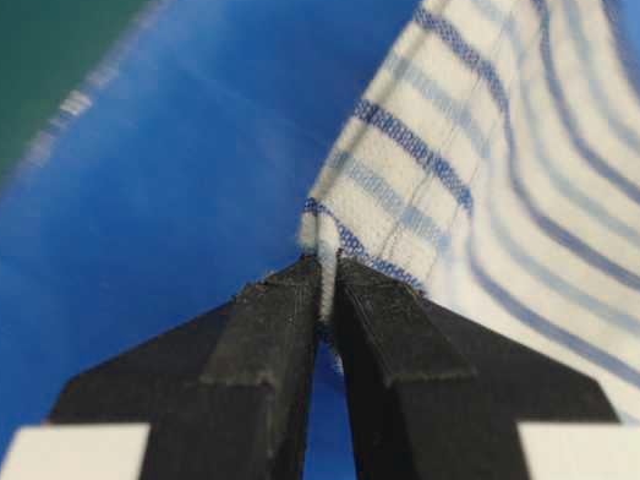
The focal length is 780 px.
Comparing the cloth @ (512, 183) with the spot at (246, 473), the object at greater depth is the cloth @ (512, 183).
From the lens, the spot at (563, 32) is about 23 cm away.
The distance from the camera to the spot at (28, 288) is 22 cm.
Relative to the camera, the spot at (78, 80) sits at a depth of 24 cm.
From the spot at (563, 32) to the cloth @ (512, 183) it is 5 cm.
